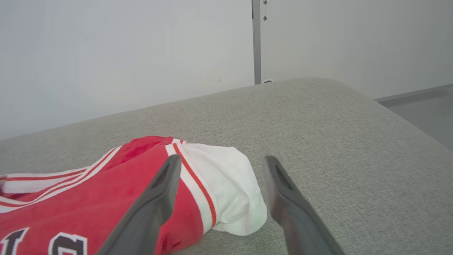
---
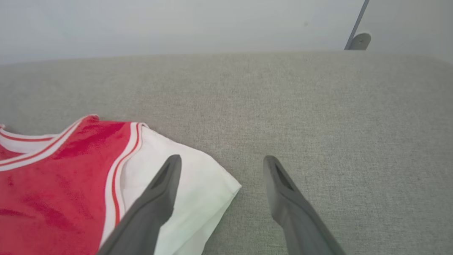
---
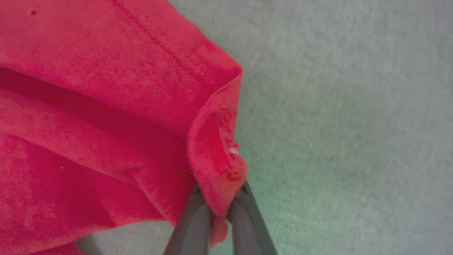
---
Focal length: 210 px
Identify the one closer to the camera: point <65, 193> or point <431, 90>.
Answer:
point <65, 193>
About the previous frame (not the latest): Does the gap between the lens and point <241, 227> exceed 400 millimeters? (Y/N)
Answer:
N
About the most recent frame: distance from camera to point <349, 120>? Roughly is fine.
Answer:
120 millimeters
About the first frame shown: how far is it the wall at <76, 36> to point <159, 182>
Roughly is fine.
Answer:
512 millimeters
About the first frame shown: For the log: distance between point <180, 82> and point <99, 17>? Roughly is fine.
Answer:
225 millimeters
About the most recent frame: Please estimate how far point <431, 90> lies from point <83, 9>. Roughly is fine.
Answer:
201 millimeters
